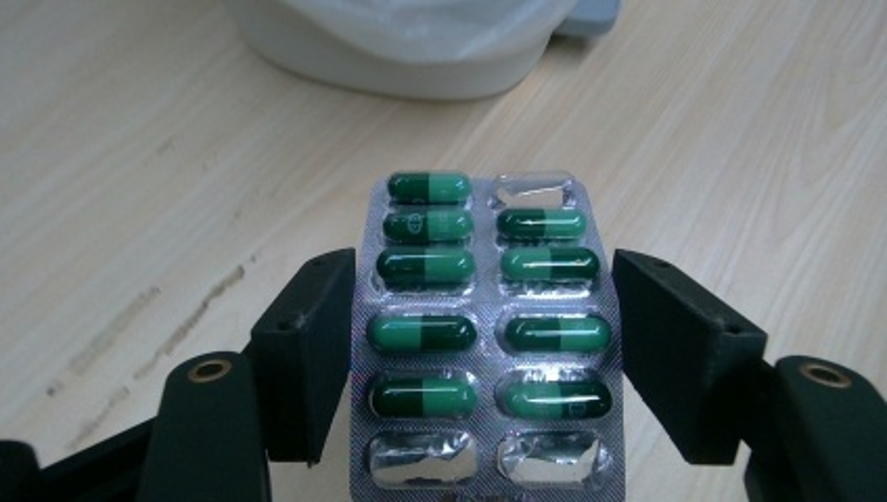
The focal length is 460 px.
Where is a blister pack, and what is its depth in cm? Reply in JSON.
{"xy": [488, 350], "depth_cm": 8.4}
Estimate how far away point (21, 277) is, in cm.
20.1
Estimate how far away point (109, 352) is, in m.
0.188
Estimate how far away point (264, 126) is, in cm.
23.4
